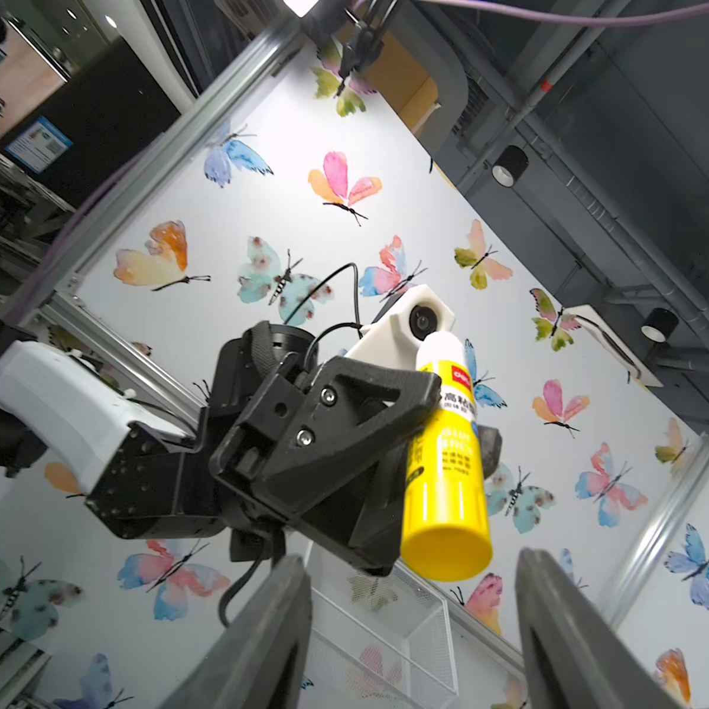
### How far the fingers are from the glue stick at [446, 479]? In inches, please. Roughly is fine. Say it as you would aloud.
one inch

